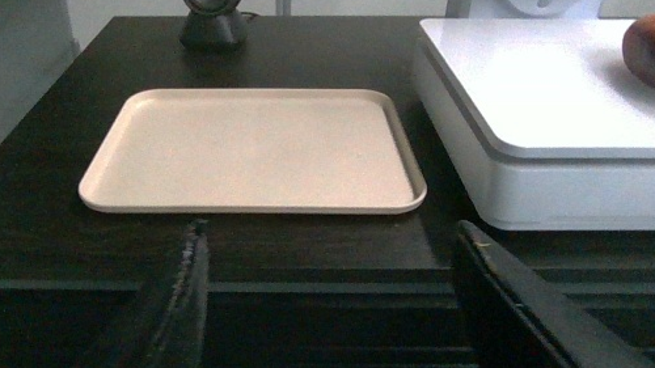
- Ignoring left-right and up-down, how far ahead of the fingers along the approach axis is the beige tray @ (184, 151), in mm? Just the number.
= 370
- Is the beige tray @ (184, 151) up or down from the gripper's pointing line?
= down
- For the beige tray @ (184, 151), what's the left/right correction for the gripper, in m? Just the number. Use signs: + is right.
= -0.104
